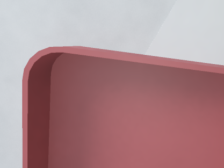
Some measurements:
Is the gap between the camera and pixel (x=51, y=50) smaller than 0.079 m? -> no
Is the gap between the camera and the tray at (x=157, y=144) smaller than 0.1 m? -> no
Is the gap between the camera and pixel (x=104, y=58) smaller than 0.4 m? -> yes
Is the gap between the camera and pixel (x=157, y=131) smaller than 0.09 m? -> no
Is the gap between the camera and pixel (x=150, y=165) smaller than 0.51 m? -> yes
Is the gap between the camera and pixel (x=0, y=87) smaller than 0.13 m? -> no
